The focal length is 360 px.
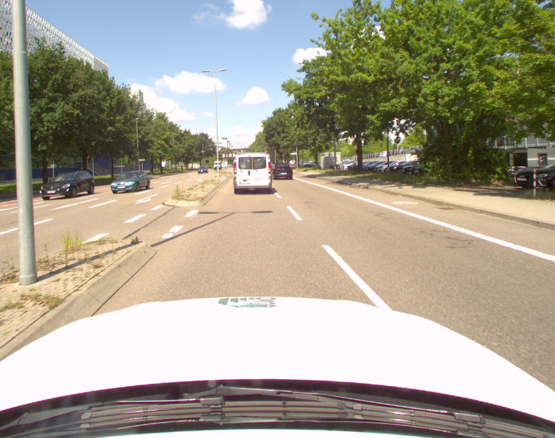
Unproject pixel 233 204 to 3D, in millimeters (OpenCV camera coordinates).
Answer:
(-1636, -534, 13058)

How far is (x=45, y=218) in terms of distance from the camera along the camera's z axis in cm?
1151

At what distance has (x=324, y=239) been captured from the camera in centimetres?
741

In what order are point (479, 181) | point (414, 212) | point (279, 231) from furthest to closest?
point (479, 181), point (414, 212), point (279, 231)

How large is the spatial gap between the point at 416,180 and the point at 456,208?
27.7 ft

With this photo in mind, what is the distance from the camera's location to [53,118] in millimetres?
33130

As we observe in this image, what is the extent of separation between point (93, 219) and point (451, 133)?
786 inches

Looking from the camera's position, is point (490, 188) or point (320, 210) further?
point (490, 188)

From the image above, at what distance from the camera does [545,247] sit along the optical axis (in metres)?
6.86

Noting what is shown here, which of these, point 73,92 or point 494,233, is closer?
point 494,233

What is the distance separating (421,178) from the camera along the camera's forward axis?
2069 centimetres

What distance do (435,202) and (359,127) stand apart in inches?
474

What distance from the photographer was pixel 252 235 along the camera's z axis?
7692 millimetres

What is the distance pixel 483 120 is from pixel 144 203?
18203 mm

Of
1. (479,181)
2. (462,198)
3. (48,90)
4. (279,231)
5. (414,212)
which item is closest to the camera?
(279,231)

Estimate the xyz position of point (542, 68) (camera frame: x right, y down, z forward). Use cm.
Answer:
(739, -420, 1030)

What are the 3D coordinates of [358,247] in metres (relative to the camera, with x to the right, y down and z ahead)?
(1.41, 0.47, 6.70)

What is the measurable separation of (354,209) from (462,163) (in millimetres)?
11432

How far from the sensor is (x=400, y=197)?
15291 mm

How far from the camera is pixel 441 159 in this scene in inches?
788

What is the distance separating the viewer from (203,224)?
9.01 metres

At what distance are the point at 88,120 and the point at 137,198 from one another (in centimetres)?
3268
